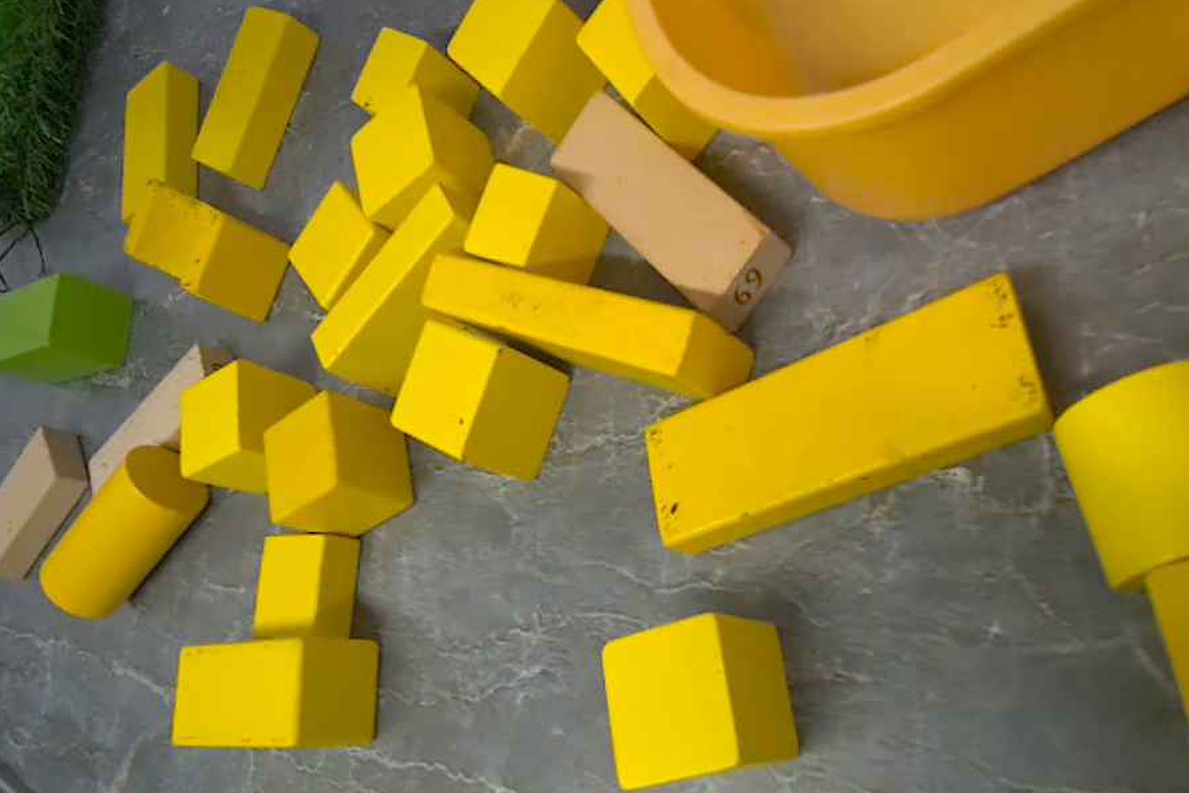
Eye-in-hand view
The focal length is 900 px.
I'm curious, is the long yellow bar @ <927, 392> narrower than 0.01 m? Answer in JSON.
Answer:
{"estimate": false}
Which direction, right or left, would a robot push the yellow rounded block @ <518, 52> to get it to the yellow cylinder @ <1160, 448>? Answer in JSON.
Answer:
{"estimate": "right"}
Looking at the picture, would you say the yellow rounded block @ <518, 52> is left or right of the long yellow bar? Answer in JSON.
Answer:
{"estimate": "left"}
Does moving the yellow cylinder to where the yellow rounded block @ <518, 52> is mean moving it farther from the camera or closer to the camera? Answer in JSON.
Answer:
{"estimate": "farther"}
The long yellow bar won't move. To reach it, does the yellow rounded block @ <518, 52> go up or down in the image? Answer in JSON.
Answer:
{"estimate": "down"}
